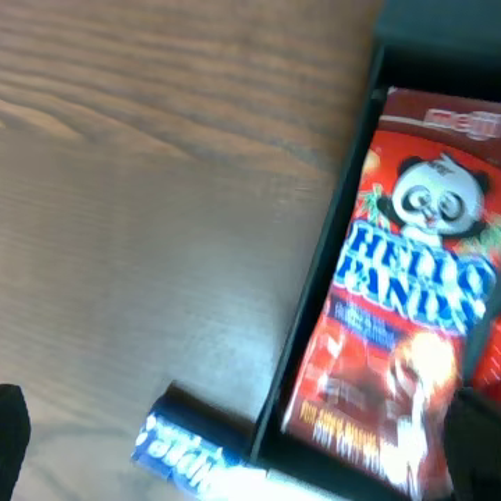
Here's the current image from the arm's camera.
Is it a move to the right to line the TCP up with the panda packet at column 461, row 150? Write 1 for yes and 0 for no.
1
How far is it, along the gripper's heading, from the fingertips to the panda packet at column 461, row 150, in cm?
8.9 centimetres
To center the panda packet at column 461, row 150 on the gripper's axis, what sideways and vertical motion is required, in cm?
right by 8.2 centimetres / up by 3.4 centimetres
